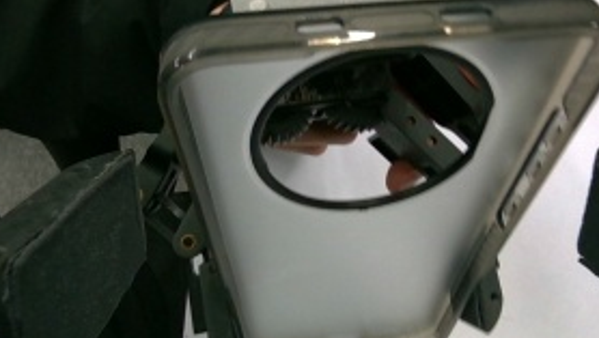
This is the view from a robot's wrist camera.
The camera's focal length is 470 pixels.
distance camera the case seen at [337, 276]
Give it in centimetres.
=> Roughly 14.3 cm.
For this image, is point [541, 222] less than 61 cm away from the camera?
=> Yep.
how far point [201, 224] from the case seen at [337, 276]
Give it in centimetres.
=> Roughly 5.5 cm.
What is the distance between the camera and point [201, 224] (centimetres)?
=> Roughly 10.2 cm.
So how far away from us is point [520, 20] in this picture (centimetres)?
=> Roughly 6.5 cm.
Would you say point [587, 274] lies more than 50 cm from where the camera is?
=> Nope.
